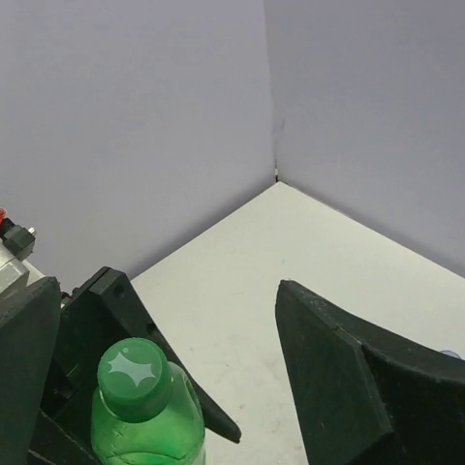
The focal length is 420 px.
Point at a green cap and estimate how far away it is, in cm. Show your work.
Pixel: (134, 368)
Opposite edges: (135, 338), (135, 422)
Size in the image = 422 - 338 = 84 px
True size ≈ 3.6 cm
Depth = focal length * true size / size in the image = 420 * 3.6 / 84 = 18.0 cm
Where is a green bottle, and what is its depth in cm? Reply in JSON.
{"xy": [148, 420], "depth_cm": 18.3}
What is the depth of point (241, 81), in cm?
84.6
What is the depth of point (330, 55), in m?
0.738
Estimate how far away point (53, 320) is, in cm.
13.9
